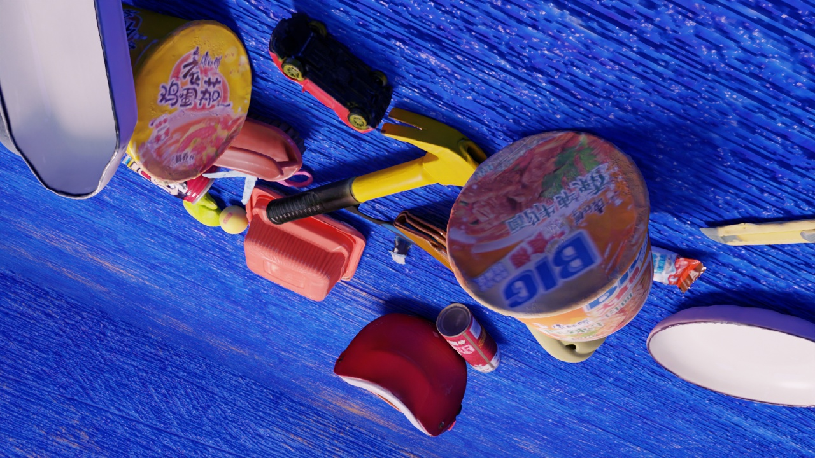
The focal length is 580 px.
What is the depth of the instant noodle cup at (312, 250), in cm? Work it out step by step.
Edges: (246, 208), (359, 261)
Real span ≈ 16.8 cm
Apparent span = sqrt((359 - 246)^2 + (261 - 208)^2) = 125 px
Distance = focal length * real span / apparent span = 580 * 16.8 / 125 = 78.0 cm
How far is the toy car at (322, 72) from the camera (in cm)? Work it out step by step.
Edges: (274, 27), (384, 115)
Real span ≈ 10.9 cm
Apparent span = sqrt((384 - 274)^2 + (115 - 27)^2) = 141 px
Distance = focal length * real span / apparent span = 580 * 10.9 / 141 = 44.8 cm
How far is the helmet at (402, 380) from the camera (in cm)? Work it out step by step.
Edges: (353, 338), (461, 409)
Real span ≈ 20.7 cm
Apparent span = sqrt((461 - 353)^2 + (409 - 338)^2) = 129 px
Distance = focal length * real span / apparent span = 580 * 20.7 / 129 = 93.1 cm
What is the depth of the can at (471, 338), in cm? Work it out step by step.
Edges: (443, 308), (495, 368)
Real span ≈ 11.7 cm
Apparent span = sqrt((495 - 443)^2 + (368 - 308)^2) = 79 px
Distance = focal length * real span / apparent span = 580 * 11.7 / 79 = 85.9 cm
